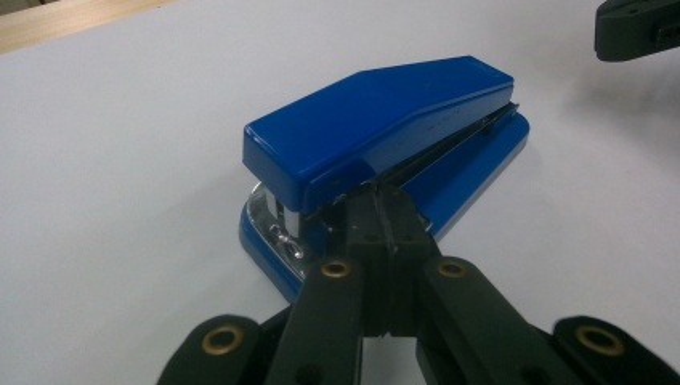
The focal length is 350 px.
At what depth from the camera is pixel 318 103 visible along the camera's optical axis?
0.078 meters

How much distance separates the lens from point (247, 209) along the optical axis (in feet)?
0.384

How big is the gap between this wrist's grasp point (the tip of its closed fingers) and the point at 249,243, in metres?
0.043

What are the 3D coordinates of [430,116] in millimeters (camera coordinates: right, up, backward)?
(23, 19, -87)

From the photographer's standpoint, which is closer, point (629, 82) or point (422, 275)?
point (422, 275)

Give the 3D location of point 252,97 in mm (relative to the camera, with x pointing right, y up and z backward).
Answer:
(-45, 49, -177)

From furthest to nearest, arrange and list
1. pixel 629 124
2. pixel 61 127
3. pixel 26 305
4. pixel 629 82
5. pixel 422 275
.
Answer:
pixel 629 82
pixel 629 124
pixel 61 127
pixel 26 305
pixel 422 275

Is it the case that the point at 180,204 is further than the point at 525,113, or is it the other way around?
the point at 525,113

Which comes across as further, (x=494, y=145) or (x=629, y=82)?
(x=629, y=82)

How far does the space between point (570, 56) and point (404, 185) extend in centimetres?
18.1

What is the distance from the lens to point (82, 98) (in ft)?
0.557

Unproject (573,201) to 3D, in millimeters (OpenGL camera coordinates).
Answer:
(99, -4, -147)

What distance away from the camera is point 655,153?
0.168m

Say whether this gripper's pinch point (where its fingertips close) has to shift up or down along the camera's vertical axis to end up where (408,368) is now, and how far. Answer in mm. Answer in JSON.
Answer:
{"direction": "down", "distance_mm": 46}

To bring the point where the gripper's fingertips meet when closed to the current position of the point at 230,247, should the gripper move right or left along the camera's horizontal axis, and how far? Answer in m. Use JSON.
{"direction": "left", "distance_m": 0.049}

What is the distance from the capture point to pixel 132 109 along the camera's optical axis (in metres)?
0.167

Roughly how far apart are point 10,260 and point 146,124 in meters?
0.074

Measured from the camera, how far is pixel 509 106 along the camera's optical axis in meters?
0.152

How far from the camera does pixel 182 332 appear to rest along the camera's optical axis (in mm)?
108

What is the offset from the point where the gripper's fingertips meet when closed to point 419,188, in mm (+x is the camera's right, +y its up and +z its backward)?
(17, 9, -4)

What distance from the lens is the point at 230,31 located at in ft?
0.701

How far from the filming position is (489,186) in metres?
0.149

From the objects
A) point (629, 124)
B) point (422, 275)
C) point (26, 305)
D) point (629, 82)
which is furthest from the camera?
point (629, 82)

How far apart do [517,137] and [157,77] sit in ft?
0.594

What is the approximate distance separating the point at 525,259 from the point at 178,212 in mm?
133

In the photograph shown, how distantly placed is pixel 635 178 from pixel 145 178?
21.6cm

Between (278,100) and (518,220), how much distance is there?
12.4 cm
